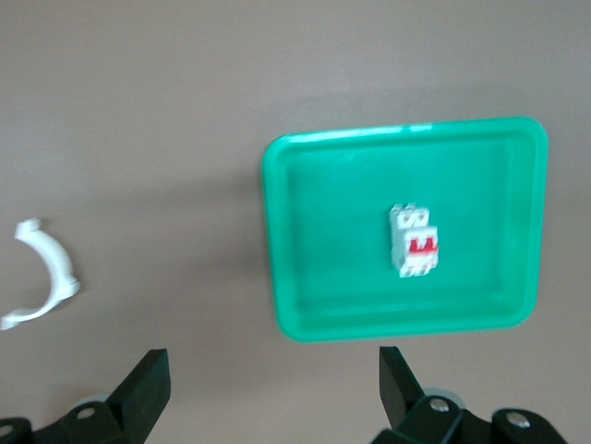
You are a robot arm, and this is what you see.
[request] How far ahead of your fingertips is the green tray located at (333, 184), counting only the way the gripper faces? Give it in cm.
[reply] 29.2cm.
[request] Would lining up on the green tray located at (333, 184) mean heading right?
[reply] Yep.
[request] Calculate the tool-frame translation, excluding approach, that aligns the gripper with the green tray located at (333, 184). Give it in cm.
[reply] Right by 5.8cm, up by 7.5cm.
